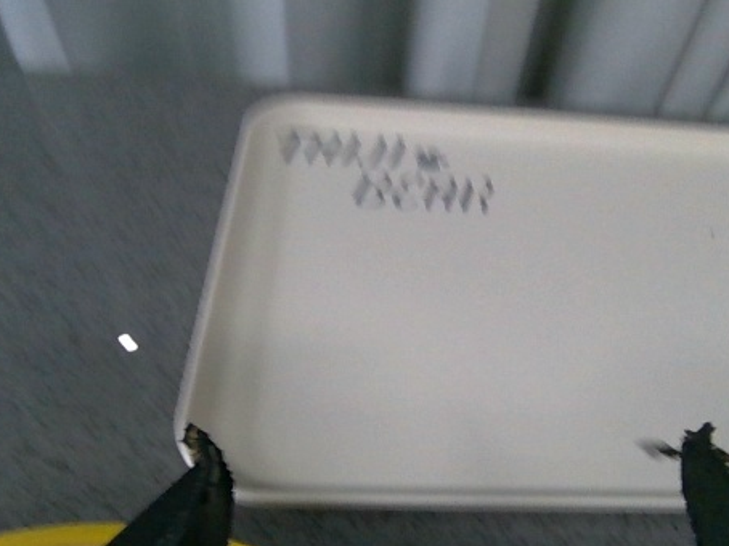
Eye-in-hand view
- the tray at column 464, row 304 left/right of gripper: Right.
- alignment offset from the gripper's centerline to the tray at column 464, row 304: Right: 0.03 m / down: 0.08 m.
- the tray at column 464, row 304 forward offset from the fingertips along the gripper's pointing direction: 0.20 m.
